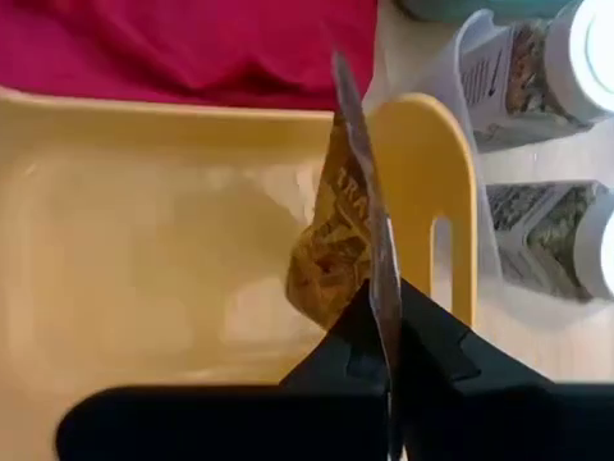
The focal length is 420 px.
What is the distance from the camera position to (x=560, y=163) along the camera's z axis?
27.2 cm

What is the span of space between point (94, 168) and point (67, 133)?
0.075ft

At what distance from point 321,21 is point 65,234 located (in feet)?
0.549

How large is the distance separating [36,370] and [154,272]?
68 mm

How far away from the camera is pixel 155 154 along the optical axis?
209mm

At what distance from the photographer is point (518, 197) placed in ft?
0.666

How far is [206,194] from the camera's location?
218 mm

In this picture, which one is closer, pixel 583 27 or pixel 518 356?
pixel 583 27

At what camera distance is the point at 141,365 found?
0.215 metres

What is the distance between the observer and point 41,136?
0.186 meters

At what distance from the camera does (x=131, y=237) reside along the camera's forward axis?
0.212 meters

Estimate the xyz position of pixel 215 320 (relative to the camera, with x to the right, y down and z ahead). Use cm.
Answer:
(-4.8, 4.7, 22.3)

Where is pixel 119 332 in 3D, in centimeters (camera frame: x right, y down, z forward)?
(-9.2, 5.0, 21.3)

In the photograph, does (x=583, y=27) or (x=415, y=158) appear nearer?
(x=583, y=27)

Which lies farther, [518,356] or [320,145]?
[518,356]

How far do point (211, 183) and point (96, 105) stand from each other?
0.225 feet

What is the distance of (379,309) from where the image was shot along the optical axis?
82mm
